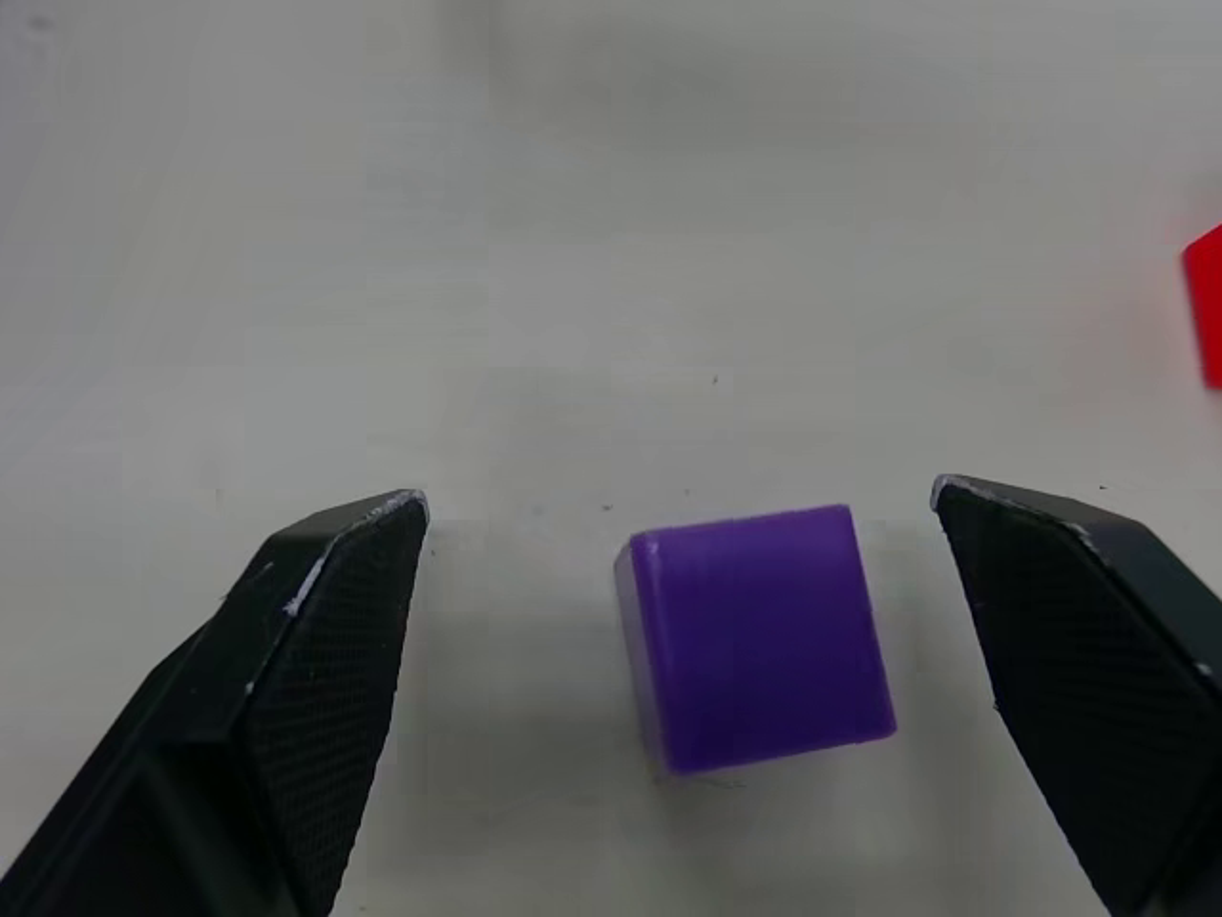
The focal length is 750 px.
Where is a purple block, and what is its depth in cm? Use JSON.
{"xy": [749, 621], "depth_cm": 8.6}
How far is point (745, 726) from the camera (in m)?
0.08
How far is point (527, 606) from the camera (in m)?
0.11
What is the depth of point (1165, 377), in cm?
13.0
